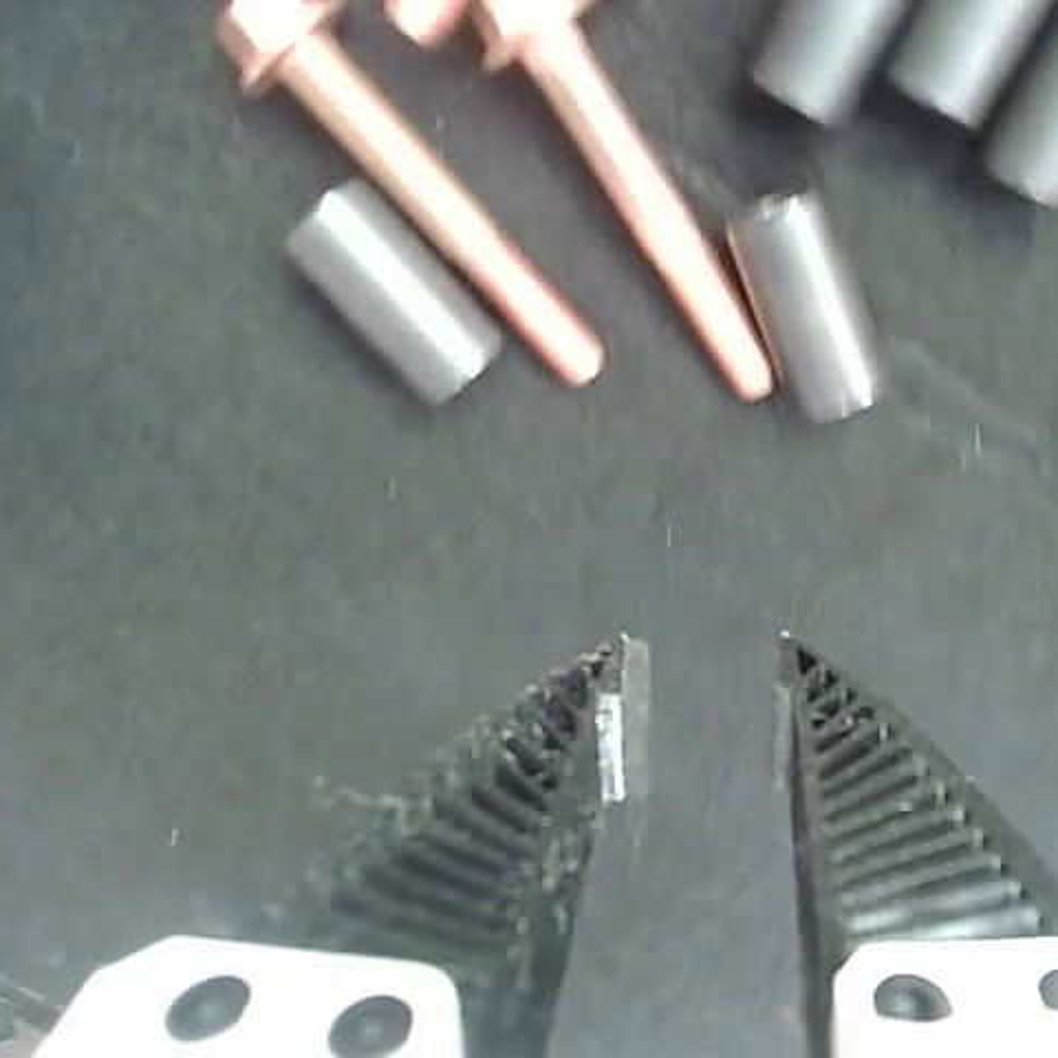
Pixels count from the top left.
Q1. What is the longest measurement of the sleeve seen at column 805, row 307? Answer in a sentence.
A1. It comes to about 1.6 inches.

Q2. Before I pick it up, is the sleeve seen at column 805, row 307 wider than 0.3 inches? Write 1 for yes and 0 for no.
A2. 1

